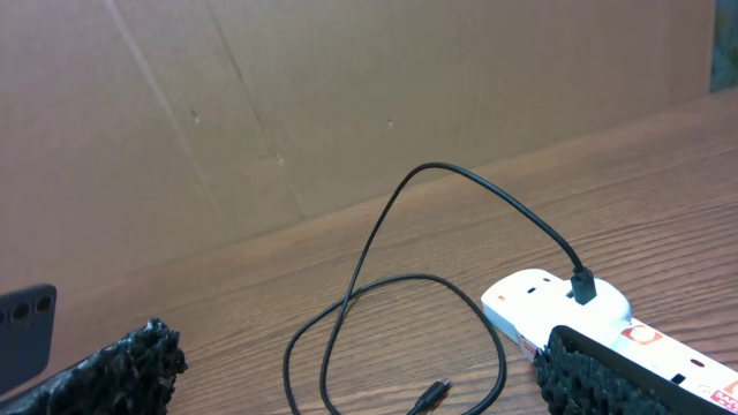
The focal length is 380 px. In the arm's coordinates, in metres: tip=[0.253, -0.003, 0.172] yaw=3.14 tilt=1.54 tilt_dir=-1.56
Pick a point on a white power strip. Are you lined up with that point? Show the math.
White power strip: pixel (528, 301)
Going straight down, the gripper lands: below the image
Gap right in the image ≈ 0.080 m
Gap up in the image ≈ 0.160 m
Image right, in the arm's axes = (cos(yaw), sin(yaw)) = (cos(3.14), sin(3.14)) = (-1.000, 0.002)
Image up, in the arm's axes = (-sin(yaw), cos(yaw)) = (-0.002, -1.000)
Move = gap right * image right + gap up * image up = 0.080 * (-1.000, 0.002) + 0.160 * (-0.002, -1.000) = (-0.080, -0.160) m
Target = tip + move = (0.253, -0.003) + (-0.080, -0.160) = (0.173, -0.163) m
Distance to move = sqrt((-0.080)^2 + (-0.160)^2) = 0.179 m
Lined up (within 0.02 m)? 0.179 >= 0.02, so no
